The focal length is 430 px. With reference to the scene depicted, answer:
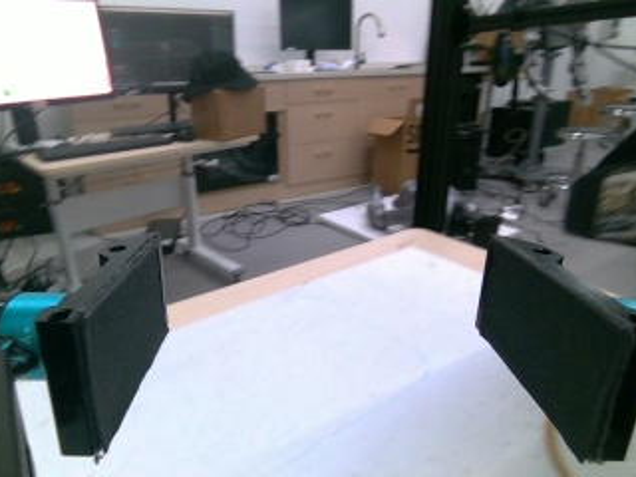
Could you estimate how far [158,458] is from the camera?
0.294 metres

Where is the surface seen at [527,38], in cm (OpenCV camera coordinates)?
(150.8, -144.8, 324.5)

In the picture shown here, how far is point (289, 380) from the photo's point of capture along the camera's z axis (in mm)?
372

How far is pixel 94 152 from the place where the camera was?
52.79 inches

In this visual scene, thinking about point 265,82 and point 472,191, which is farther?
point 472,191

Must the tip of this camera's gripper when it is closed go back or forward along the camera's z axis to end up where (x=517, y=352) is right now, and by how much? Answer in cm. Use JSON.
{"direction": "back", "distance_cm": 1.9}

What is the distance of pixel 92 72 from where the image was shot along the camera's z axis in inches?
58.88

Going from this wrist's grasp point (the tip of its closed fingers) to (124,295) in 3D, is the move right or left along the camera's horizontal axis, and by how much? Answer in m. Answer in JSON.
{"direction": "left", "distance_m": 0.036}

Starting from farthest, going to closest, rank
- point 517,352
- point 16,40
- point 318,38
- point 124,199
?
point 318,38
point 124,199
point 16,40
point 517,352

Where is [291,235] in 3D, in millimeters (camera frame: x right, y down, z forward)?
(-157, -17, 2438)

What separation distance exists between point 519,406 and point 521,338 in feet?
1.000

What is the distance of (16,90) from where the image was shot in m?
1.358

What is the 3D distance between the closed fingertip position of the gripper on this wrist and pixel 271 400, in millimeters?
270

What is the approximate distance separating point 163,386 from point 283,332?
0.421 ft

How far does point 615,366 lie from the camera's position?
0.227ft

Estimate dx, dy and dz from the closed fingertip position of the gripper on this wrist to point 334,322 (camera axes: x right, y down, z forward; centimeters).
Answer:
(1.7, 8.2, 34.5)

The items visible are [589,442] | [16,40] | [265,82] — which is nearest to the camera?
[589,442]

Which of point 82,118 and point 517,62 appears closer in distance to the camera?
point 82,118

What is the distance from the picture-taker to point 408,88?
3.358 m

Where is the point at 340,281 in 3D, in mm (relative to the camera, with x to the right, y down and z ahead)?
(27, 53, 544)

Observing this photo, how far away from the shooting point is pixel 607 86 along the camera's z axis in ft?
11.883

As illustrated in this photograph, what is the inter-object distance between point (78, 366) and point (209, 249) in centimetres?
226.5

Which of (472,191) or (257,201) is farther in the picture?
(472,191)

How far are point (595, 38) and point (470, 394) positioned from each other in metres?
3.840

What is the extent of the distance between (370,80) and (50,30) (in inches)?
87.85

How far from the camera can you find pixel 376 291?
0.525 metres

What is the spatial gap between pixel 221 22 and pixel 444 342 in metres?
1.776
